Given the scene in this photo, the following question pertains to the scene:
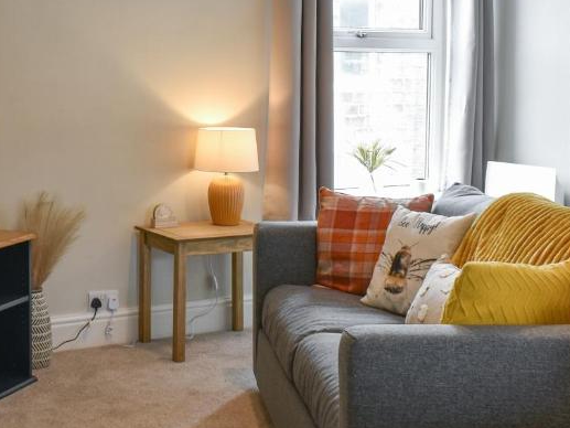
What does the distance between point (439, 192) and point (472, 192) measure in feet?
5.29

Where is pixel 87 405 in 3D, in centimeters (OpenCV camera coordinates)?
(-77, 74, 364)

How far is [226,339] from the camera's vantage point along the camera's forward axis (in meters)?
4.57

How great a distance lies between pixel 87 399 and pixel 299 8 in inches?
85.1

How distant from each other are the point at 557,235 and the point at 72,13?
249 cm

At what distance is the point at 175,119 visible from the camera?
451 cm

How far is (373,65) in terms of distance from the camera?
5.13 m

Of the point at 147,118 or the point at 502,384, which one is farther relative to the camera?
the point at 147,118

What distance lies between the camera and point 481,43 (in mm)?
5122

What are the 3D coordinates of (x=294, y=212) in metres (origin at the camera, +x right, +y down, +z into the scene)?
(0.05, -0.01, 4.67)

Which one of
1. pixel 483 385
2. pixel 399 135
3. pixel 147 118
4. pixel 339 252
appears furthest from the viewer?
pixel 399 135

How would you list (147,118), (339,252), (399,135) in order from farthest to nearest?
(399,135), (147,118), (339,252)

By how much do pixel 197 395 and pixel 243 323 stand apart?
3.37 feet

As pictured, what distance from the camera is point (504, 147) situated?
208 inches

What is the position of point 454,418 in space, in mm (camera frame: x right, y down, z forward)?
(372, 449, 2121)

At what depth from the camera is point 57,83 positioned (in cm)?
421

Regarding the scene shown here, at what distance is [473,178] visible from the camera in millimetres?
5168

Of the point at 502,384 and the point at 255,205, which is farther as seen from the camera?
the point at 255,205

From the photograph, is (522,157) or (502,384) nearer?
(502,384)

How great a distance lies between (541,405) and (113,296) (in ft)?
8.77

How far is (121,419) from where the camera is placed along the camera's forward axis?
3494 millimetres

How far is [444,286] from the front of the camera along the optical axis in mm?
2814

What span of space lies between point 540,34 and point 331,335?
106 inches
